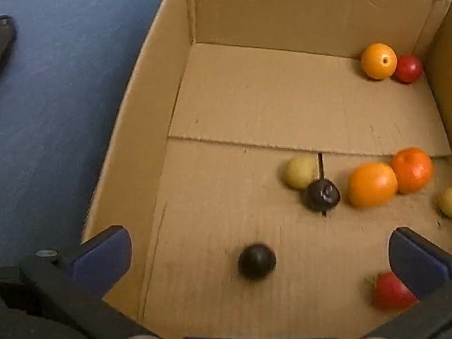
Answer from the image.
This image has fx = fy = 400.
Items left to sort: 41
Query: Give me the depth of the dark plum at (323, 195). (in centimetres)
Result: about 30.5 cm
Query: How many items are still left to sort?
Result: There are 41 items left to sort.
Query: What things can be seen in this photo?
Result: An open cardboard box holding orange, red, yellowish and dark round fruit-like items, with gripper fingers at the edge and a blue surface outside.
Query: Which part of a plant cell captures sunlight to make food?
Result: The chloroplast
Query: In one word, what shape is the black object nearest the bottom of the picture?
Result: Round
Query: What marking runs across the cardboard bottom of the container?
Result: A straight seam line
